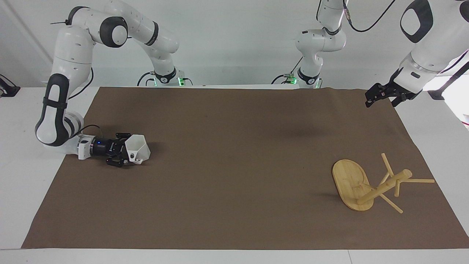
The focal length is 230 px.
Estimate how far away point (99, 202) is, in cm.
86.7
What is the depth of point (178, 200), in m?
0.88
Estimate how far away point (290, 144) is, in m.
1.04
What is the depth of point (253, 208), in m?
0.86
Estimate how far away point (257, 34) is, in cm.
165.9
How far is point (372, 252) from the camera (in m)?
0.79
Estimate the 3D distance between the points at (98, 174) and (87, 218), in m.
0.18
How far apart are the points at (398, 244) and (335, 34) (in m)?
0.91
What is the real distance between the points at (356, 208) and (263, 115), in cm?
56.5
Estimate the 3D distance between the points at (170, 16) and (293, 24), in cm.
85.7
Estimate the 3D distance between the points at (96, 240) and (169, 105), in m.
0.66
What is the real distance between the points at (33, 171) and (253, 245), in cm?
94.2
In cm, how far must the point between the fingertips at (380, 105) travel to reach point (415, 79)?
20.8
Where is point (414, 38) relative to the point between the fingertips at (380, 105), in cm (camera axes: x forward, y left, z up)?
-20.6, 4.8, 14.0
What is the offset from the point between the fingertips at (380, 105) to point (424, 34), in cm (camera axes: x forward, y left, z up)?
-22.6, 4.0, 14.2
